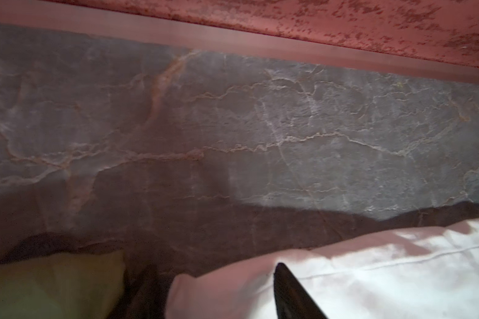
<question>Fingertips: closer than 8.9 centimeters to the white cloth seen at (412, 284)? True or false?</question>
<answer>false</answer>
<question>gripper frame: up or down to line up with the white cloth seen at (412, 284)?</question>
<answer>down</answer>
